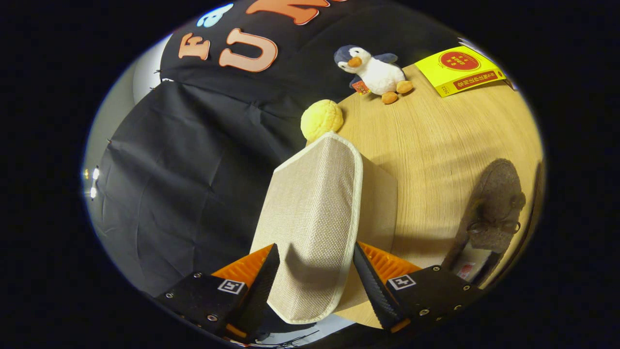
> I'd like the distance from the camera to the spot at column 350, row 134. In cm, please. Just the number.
49.1
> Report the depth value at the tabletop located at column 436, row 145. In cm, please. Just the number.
23.2
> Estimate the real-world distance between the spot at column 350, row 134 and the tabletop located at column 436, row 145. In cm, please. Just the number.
29.9
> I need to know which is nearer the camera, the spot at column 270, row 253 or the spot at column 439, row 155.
spot at column 270, row 253
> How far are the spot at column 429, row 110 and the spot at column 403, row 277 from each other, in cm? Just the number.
37.5
